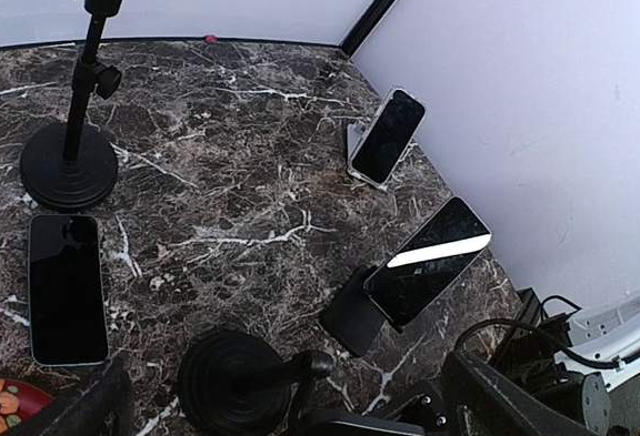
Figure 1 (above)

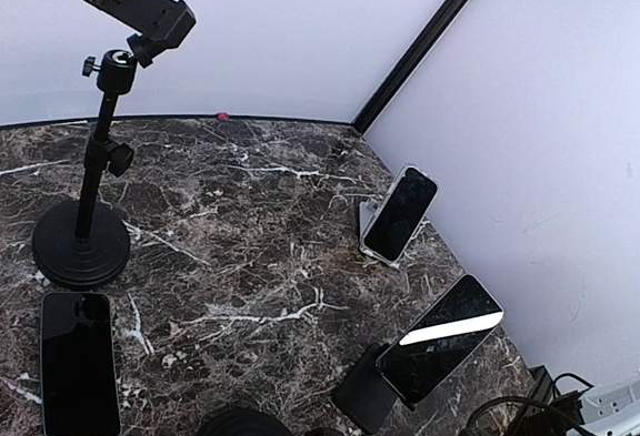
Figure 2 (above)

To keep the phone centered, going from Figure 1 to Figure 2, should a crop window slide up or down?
down
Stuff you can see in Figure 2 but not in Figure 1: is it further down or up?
up
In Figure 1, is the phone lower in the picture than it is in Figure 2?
no
